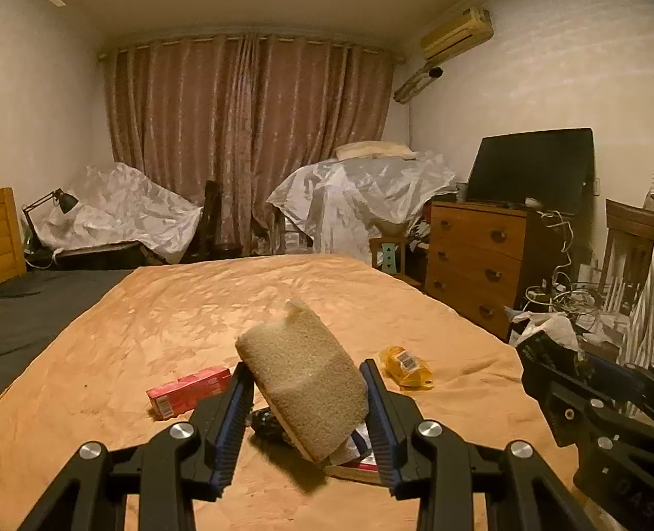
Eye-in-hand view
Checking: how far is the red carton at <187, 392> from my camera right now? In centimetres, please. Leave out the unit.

40

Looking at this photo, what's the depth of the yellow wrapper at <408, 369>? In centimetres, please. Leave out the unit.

47

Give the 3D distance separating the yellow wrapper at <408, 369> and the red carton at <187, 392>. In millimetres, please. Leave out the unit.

340

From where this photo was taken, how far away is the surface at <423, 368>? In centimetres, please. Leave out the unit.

46

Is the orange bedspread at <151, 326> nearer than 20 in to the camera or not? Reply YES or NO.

NO.

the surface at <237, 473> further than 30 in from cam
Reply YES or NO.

NO.

